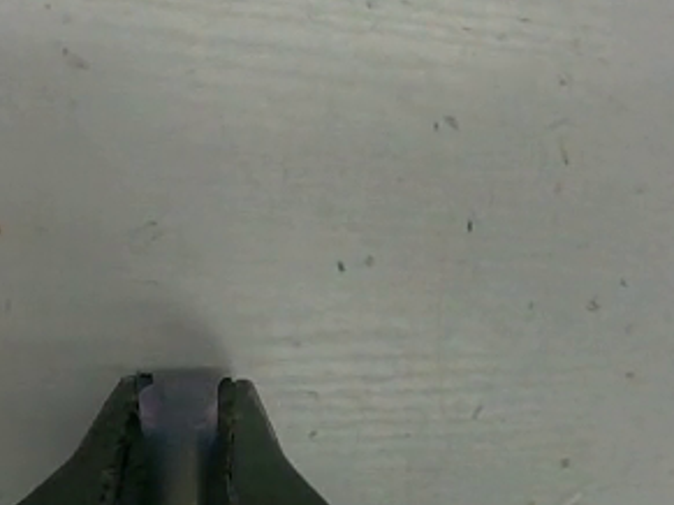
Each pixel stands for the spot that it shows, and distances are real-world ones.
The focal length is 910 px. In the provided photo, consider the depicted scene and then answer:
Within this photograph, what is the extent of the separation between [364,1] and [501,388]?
0.073 meters

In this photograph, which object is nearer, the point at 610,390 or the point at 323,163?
the point at 323,163

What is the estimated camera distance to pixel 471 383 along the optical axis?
0.165 meters

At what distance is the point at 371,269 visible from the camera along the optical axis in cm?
15.6

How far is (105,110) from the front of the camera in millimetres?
139

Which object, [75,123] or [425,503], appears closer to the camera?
[75,123]

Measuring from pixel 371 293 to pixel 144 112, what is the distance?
4.9 cm

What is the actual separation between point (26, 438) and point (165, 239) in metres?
0.040

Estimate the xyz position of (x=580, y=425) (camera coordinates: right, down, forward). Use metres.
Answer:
(0.045, 0.032, 0.173)

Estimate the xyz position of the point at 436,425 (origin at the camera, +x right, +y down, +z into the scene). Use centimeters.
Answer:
(1.8, 3.1, 16.5)

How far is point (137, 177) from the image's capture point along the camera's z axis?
0.467ft

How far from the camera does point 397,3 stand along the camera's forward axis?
15.0cm

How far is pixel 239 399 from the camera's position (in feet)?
0.447

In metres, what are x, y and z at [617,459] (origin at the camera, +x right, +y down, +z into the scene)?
(0.053, 0.039, 0.177)

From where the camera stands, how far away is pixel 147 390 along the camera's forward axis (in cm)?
14.1

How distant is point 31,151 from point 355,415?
0.071 meters

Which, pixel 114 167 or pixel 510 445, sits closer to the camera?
pixel 114 167

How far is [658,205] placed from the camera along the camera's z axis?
17.0 cm

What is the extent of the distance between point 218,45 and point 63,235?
0.128ft

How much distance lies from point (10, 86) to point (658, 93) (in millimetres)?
112

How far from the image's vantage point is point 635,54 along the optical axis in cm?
16.3
